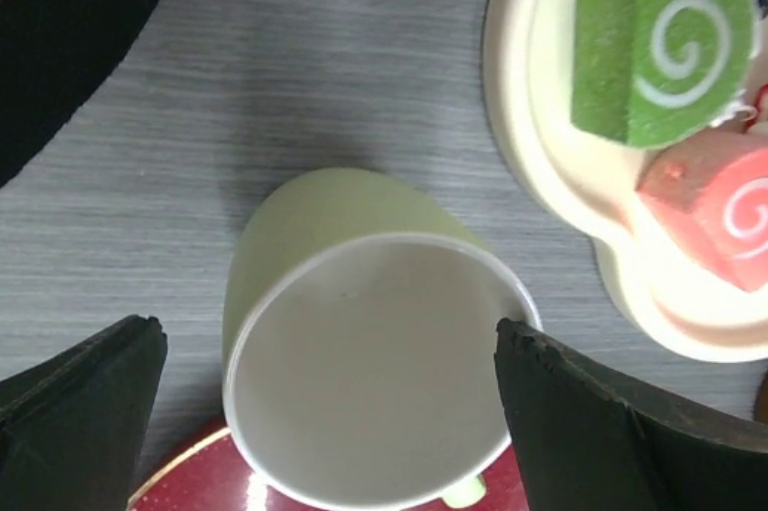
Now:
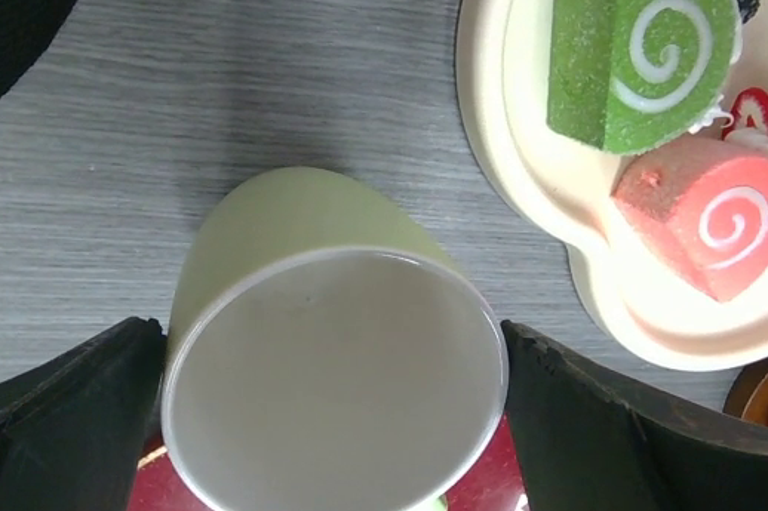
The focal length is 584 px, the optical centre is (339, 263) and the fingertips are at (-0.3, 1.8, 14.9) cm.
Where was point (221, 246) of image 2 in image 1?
[267, 241]
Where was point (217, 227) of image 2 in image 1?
[261, 224]
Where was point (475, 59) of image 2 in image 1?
[501, 60]
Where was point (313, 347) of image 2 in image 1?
[355, 333]
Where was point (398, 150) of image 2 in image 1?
[429, 150]
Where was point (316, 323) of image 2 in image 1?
[357, 311]
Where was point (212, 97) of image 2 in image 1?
[253, 104]
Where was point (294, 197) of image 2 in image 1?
[334, 194]
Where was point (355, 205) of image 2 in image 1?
[390, 200]
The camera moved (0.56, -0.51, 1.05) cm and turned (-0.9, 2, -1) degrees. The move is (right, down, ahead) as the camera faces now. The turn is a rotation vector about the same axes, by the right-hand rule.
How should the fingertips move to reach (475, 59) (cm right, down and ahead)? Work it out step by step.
Same point in image 1: (501, 60)
Lens distortion: small
With the camera's turn undone = (501, 60) rotated by (0.9, -2, 1) degrees = (484, 54)
Parallax in x = 484 − 475 = 9 px, too small to triangulate
Depth ≈ 19.6 cm
Right of the camera = (x − centre x) × depth / focal length = (475 − 339) × 19.6 / 584 = 4.6 cm
Down from the camera = (y − centre y) × depth / focal length = (59 − 263) × 19.6 / 584 = -6.8 cm
Offset = (right, down, depth) − fingertips = (4.6, -6.8, 19.6) − (-0.3, 1.8, 14.9) = (4.9, -8.6, 4.7) cm
Would closing now pinch that exact spot? no
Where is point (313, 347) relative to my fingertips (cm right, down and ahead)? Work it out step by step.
Same point in image 1: (355, 333)
Lens distortion: small
With the camera's turn undone = (355, 333) rotated by (0.9, -2, 1) degrees = (333, 324)
Parallax in y = 324 − 347 = -23 px
Pixels from centre = 324 − 263 = 61 px
Depth = (focal length × move down − pixels from centre × move ahead) / parallax = (584 × (-0.51) − 61 × 1.05) / (-23) = (-297.84 − 64.05) / (-23) = -361.89 / (-23) = 15.7 cm
Right of the camera = (x − centre x) × depth / focal length = (313 − 339) × 15.7 / 584 = -0.7 cm
Down from the camera = (y − centre y) × depth / focal length = (347 − 263) × 15.7 / 584 = 2.3 cm
Offset = (right, down, depth) − fingertips = (-0.7, 2.3, 15.7) − (-0.3, 1.8, 14.9) = (-0.4, 0.5, 0.8) cm
Would closing now pinch that exact spot? yes
